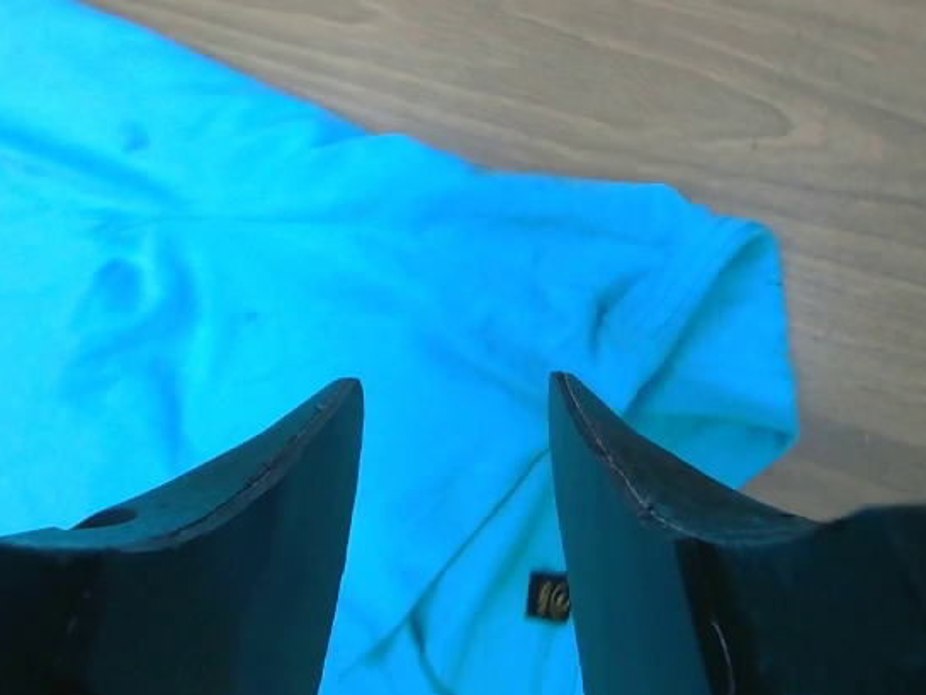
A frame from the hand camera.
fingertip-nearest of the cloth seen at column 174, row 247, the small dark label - the small dark label
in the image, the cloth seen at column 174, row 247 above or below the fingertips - above
